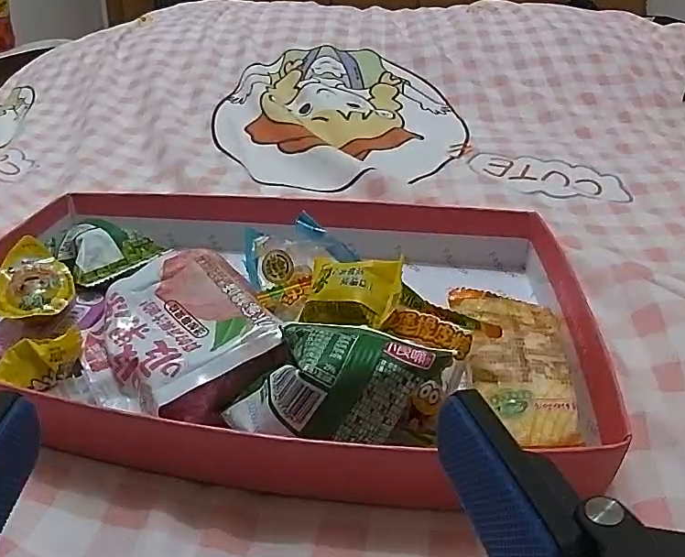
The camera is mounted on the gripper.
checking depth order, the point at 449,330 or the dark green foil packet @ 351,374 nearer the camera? That's the dark green foil packet @ 351,374.
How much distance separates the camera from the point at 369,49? Close to 0.683 m.
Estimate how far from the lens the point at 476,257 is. Somewhere near 0.308 m.
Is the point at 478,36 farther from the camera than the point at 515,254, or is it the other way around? I'd go with the point at 478,36.
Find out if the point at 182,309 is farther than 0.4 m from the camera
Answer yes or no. No
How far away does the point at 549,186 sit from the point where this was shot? That's 0.436 m.
